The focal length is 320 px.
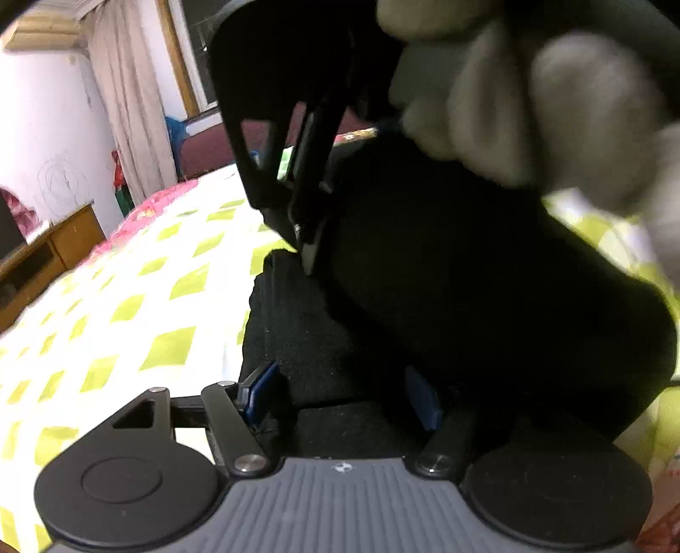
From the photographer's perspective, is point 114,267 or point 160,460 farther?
point 114,267

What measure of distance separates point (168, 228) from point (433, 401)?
59.6 cm

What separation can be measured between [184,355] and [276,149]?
204 millimetres

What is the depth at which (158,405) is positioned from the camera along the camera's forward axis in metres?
0.08

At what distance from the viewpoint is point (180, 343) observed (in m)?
0.26

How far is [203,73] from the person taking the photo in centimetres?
189.8

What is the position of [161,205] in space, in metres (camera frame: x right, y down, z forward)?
(-0.655, -0.327, 0.977)

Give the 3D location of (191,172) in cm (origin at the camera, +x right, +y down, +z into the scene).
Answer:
(-111.0, -90.1, 201.2)

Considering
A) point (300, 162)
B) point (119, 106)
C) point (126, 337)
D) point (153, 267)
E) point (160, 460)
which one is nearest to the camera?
point (160, 460)

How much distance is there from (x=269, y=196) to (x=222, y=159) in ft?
7.39

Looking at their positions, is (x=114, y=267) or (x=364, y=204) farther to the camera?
(x=114, y=267)

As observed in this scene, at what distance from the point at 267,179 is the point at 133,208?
2606 millimetres

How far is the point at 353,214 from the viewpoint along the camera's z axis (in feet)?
0.44

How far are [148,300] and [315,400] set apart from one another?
330mm

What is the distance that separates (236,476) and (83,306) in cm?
56.0

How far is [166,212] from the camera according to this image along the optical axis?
84.9 centimetres

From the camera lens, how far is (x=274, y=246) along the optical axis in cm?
36.9

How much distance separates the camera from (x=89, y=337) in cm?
32.6

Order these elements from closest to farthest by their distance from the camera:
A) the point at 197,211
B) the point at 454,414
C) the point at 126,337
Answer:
the point at 454,414
the point at 126,337
the point at 197,211

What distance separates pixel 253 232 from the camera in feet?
1.40

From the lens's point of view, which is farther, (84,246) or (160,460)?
(84,246)

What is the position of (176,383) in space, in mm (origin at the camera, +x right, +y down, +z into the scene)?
(-130, 69, 217)

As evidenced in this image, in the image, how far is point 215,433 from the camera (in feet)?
0.23
